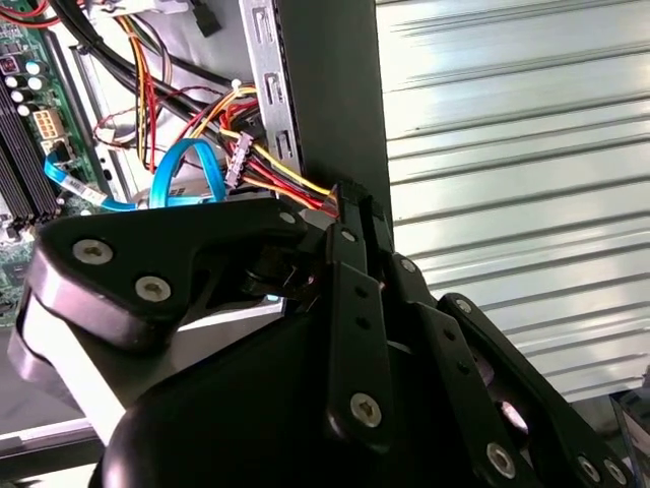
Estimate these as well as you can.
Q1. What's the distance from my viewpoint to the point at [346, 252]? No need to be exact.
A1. 0.12 metres

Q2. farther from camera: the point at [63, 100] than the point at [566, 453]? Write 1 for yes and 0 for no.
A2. 1

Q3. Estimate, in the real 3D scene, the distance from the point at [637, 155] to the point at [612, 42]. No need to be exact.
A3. 0.11 metres

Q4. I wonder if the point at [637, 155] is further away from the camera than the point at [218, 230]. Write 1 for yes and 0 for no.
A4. 1

